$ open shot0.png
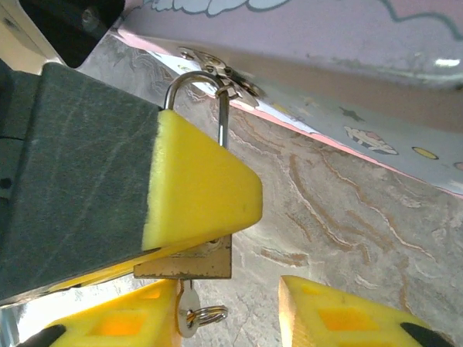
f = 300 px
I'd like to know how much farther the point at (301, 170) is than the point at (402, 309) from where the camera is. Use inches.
1.5
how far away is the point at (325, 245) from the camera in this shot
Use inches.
5.1
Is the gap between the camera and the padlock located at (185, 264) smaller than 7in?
Yes
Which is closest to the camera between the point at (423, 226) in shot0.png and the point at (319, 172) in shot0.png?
point at (423, 226) in shot0.png
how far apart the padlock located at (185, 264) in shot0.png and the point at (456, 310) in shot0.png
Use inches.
3.6
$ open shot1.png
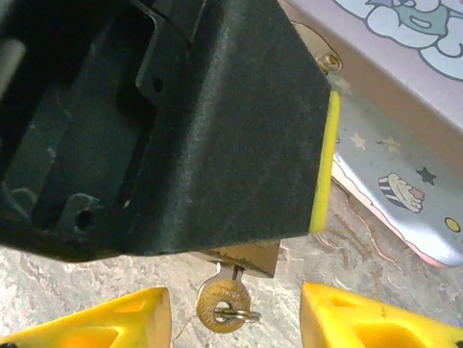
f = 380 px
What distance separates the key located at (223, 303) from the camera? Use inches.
3.7
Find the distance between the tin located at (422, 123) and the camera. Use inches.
3.9
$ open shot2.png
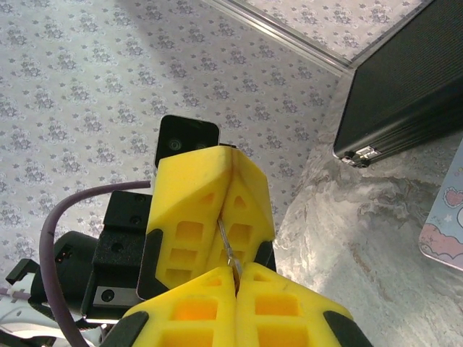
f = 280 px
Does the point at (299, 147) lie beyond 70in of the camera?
No
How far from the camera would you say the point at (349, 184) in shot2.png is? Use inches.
20.1
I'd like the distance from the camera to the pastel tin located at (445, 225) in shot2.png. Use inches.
8.4
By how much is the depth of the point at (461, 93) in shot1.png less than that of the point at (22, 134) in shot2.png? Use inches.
23.6
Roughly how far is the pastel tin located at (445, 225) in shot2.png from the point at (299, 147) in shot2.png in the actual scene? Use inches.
24.1
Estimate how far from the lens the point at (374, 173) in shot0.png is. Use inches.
5.0
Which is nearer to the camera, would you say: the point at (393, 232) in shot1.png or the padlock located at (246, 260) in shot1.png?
padlock located at (246, 260) in shot1.png
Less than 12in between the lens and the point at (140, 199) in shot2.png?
Yes
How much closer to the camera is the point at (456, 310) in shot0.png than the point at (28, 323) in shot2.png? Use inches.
8.0
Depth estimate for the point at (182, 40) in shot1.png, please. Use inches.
2.6
